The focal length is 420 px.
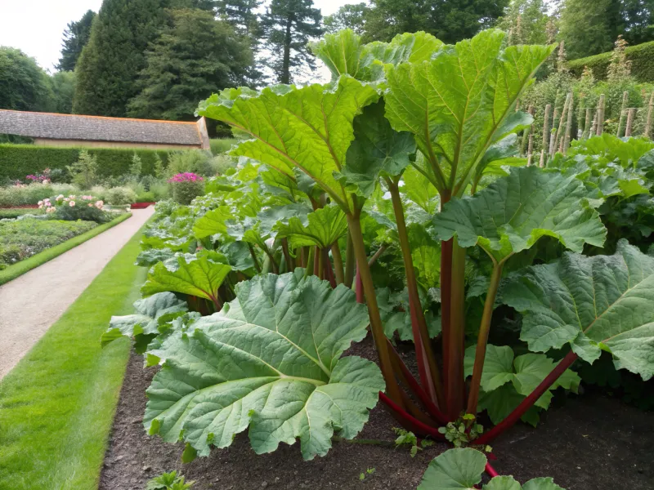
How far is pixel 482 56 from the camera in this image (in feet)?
3.45

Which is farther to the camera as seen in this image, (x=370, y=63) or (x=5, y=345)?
(x=5, y=345)

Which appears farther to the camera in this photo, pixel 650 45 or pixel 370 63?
pixel 650 45

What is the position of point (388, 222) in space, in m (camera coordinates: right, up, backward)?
(0.25, 0.09, -1.70)

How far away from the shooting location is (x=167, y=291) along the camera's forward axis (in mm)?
2400

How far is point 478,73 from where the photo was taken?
107 centimetres

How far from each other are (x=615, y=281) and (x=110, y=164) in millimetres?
24079

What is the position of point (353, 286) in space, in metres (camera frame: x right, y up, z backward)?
(0.13, -0.19, -1.98)

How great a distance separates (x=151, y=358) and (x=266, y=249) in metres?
0.80

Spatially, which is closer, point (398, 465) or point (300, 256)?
point (398, 465)

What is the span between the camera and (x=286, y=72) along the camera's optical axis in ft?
118

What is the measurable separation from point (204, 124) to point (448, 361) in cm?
2792

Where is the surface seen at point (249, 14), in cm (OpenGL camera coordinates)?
(-670, 2002, -3647)

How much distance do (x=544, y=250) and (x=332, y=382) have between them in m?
1.14

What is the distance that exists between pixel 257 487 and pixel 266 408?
18.5 inches

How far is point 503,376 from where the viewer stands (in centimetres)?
138

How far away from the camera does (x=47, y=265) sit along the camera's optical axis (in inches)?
258

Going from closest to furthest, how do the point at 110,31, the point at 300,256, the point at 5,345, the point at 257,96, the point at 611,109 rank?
1. the point at 257,96
2. the point at 300,256
3. the point at 5,345
4. the point at 611,109
5. the point at 110,31

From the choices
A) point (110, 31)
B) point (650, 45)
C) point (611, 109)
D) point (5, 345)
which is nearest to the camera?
point (5, 345)

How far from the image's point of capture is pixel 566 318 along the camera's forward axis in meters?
1.23

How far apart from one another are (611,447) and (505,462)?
39 cm

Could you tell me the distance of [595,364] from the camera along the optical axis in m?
1.58

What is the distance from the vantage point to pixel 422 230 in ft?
5.84
